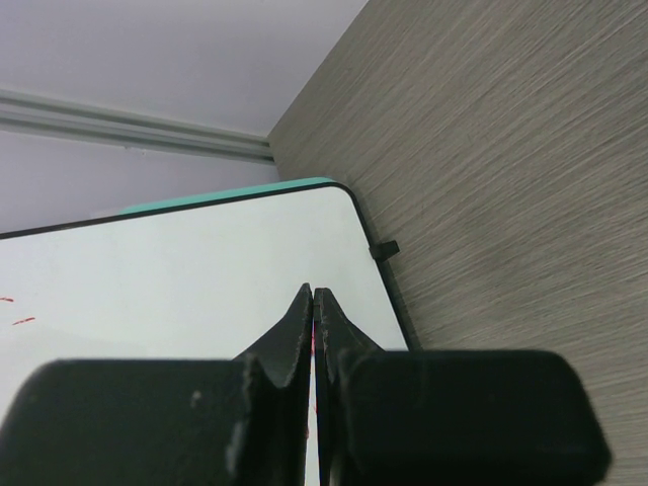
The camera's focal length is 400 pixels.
The scene depth at point <94, 288> is 332 millimeters.
Comparing point <410, 341> and point <41, 343>, the smaller distance from the camera belongs to point <41, 343>.
distance from point <41, 343> to point <72, 302> is roughly 37 millimeters
The distance separating point <410, 341> and point <94, 288> is roughly 284 millimeters.
